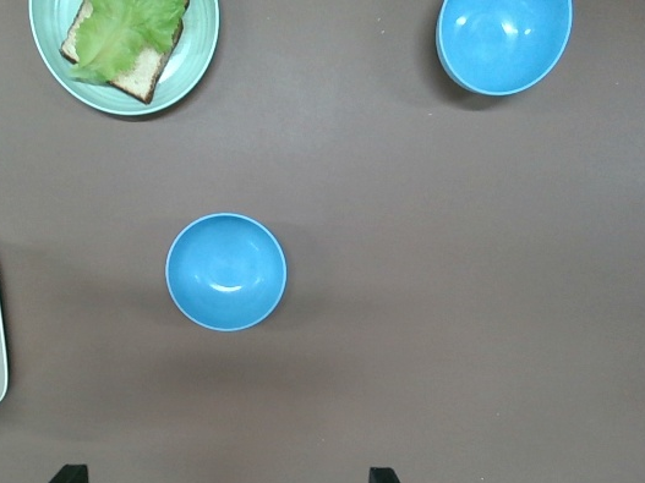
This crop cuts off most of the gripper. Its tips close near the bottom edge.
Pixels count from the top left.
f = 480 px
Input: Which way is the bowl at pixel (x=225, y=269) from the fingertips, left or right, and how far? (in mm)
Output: 33 to the left
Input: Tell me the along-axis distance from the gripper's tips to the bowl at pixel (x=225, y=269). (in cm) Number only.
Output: 42
